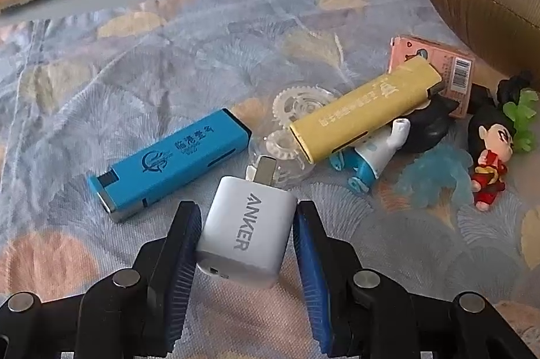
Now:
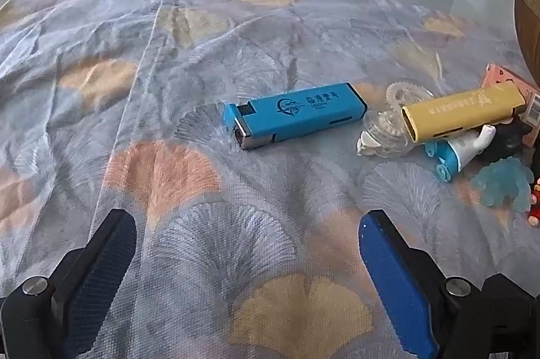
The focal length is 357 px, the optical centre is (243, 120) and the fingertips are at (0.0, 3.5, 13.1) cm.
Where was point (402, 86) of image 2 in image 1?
[292, 93]
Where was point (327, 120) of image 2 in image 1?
[204, 163]
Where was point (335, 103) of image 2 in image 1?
[211, 140]
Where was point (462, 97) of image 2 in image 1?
[361, 94]
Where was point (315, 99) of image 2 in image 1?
[186, 142]
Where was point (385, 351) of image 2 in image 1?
out of view
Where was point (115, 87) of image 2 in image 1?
out of view
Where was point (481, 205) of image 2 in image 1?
[413, 209]
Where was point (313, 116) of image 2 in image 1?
[185, 165]
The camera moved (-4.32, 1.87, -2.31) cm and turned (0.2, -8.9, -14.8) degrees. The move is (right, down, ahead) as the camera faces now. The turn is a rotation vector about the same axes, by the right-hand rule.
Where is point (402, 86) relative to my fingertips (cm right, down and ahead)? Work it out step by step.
In image 1: (292, 93)
Lens distortion: too large to triangulate
Depth ≈ 21.6 cm
Right of the camera ≈ 10.3 cm
Down from the camera ≈ -2.2 cm
From the fingertips = (right, down, depth) − fingertips = (10.3, -2.2, 21.6) − (0.0, 3.5, 13.1) = (10.3, -5.7, 8.5) cm
Between the fingers? no
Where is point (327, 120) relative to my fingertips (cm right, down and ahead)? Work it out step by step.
In image 1: (204, 163)
Lens distortion: small
With the camera's turn undone = (204, 163) rotated by (-0.2, 8.9, 14.8) degrees = (249, 160)
Parallax in x = 249 − 327 = -78 px
Pixels from centre = 249 − 243 = 6 px
Depth = (focal length × move right − pixels from centre × move ahead) ÷ parallax = (357 × (-4.32) − 6 × (-2.31)) ÷ (-78) = (-1542.24 − (-13.86)) ÷ (-78) = -1528.38 ÷ (-78) = 19.6 cm
Right of the camera = (x − centre x) × depth ÷ focal length = (327 − 243) × 19.6 ÷ 357 = 4.6 cm
Down from the camera = (y − centre y) × depth ÷ focal length = (120 − 120) × 19.6 ÷ 357 = 0.0 cm
From the fingertips = (right, down, depth) − fingertips = (4.6, 0.0, 19.6) − (0.0, 3.5, 13.1) = (4.6, -3.5, 6.5) cm
Between the fingers? no
